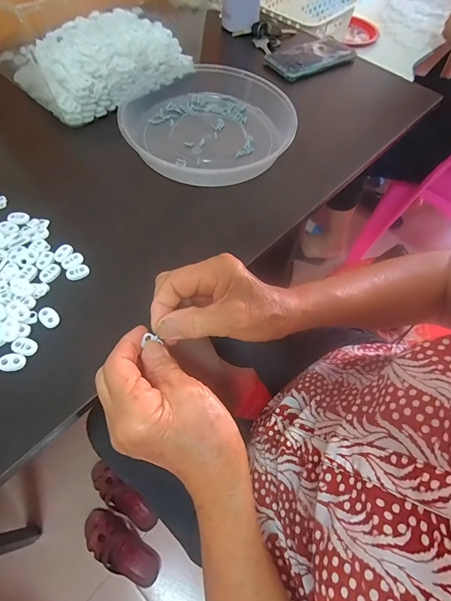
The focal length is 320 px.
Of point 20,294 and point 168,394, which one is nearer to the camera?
point 168,394

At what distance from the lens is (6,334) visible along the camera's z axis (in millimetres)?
292

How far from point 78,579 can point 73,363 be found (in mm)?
828

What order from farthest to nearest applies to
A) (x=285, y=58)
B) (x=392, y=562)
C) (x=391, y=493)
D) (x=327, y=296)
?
1. (x=285, y=58)
2. (x=327, y=296)
3. (x=391, y=493)
4. (x=392, y=562)

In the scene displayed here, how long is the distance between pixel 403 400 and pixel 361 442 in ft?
0.146

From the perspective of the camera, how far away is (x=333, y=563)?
0.204 metres

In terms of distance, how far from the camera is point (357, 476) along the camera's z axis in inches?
8.90

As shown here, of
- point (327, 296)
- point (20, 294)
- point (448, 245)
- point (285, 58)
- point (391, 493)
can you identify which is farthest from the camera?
point (448, 245)

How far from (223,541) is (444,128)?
87.6 cm

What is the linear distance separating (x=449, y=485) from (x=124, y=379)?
193 millimetres

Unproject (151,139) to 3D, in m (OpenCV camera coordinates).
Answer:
(-0.104, -0.227, 0.453)

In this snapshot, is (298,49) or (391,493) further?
(298,49)

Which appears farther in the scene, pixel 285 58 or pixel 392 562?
pixel 285 58

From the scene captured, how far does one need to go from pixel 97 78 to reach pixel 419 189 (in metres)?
0.888

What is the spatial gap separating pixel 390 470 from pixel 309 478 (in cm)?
8.6

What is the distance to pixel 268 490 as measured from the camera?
321 millimetres

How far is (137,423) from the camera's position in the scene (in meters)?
0.181

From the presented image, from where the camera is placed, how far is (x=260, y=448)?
1.140 feet

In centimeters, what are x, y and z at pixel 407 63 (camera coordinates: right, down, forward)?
(48.0, -62.4, 84.4)

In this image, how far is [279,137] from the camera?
468mm

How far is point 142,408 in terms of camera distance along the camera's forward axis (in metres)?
0.186

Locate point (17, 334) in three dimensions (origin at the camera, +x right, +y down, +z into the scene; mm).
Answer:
(-193, 32, 297)

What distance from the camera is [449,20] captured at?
0.813 meters
